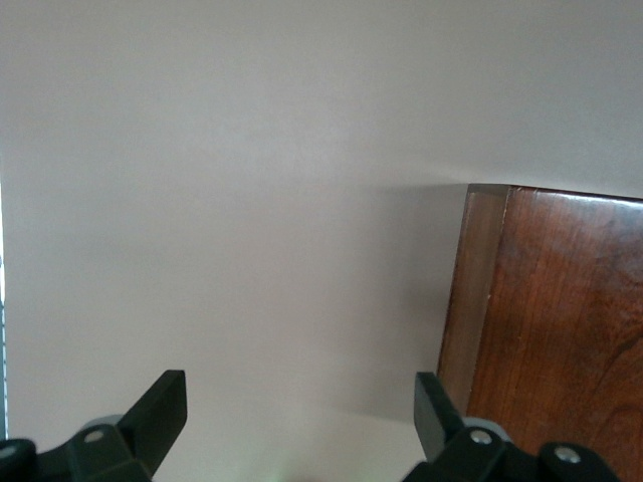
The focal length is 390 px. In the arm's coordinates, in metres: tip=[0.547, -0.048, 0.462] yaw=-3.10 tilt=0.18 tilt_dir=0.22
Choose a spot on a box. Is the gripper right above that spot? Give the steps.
Box: at (548, 322)
Spot straight below the gripper: (369, 248)
Error right in the image ≈ 0.192 m
Error up in the image ≈ -0.048 m
Image right, in the arm's axes = (cos(yaw), sin(yaw)) = (cos(-3.10), sin(-3.10)) = (-0.999, -0.042)
Image up, in the arm's axes = (-sin(yaw), cos(yaw)) = (0.042, -0.999)
Move = error right × image right + error up × image up = 0.192 × (-0.999, -0.042) + (-0.048) × (0.042, -0.999) = (-0.194, 0.040) m
Target = tip + move = (0.547, -0.048) + (-0.194, 0.040) = (0.353, -0.008) m
Length of the move = √((-0.194)² + 0.040²) = 0.198 m
Lined up (within 0.02 m)? 0.198 ≥ 0.02, so no
